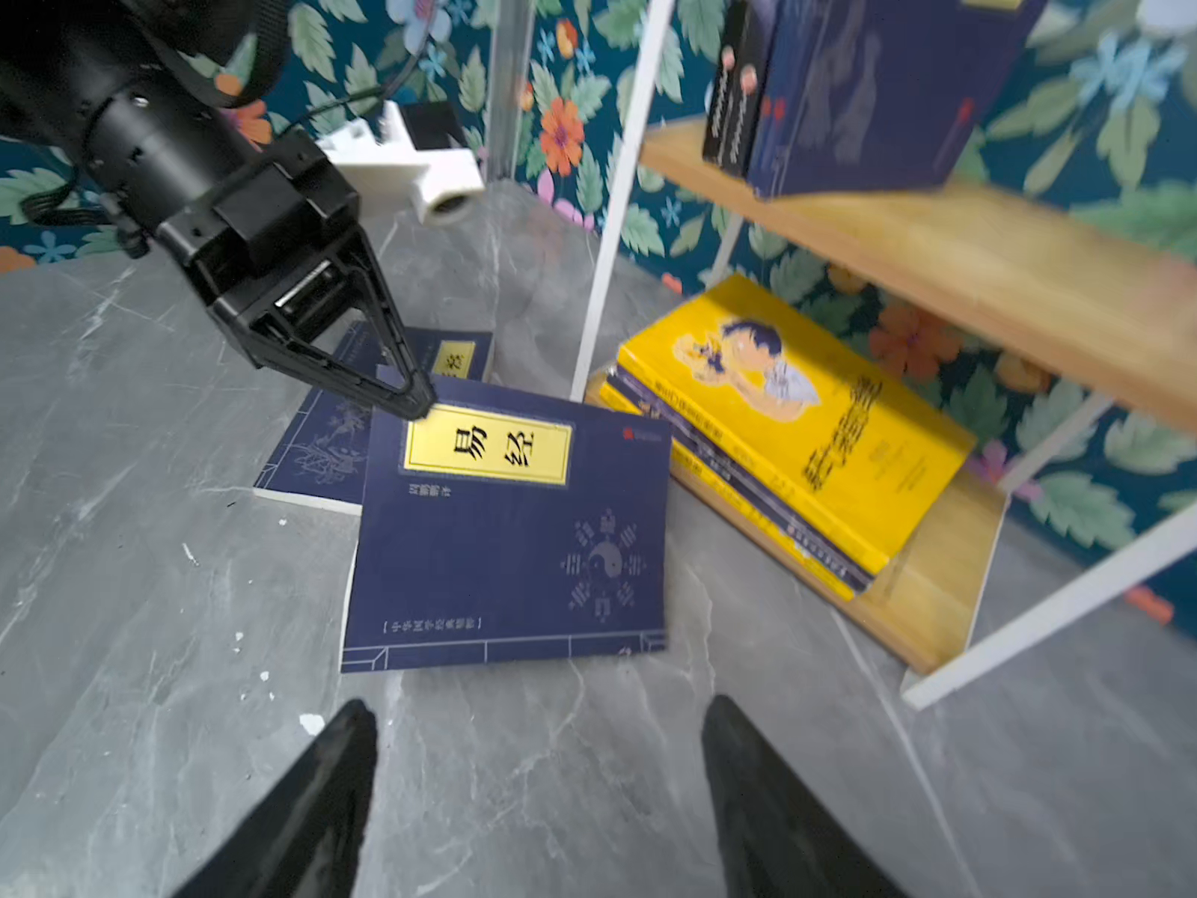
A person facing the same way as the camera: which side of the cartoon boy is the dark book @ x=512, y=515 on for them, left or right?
left

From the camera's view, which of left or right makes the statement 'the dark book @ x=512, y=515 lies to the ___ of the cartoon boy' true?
left

